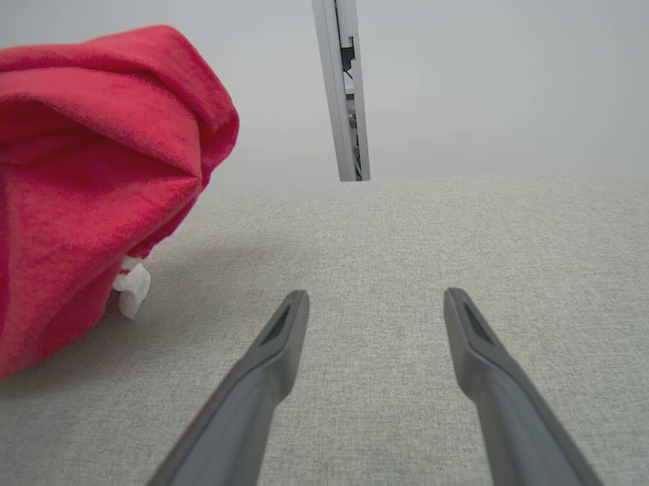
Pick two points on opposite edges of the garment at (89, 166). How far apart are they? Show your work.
True span ≈ 14.3 cm
Edge pixels: (89, 40), (89, 330)
Apparent span = 330 - 40 = 290 px
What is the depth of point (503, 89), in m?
0.58
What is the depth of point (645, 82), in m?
0.56
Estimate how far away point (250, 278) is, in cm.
25.1
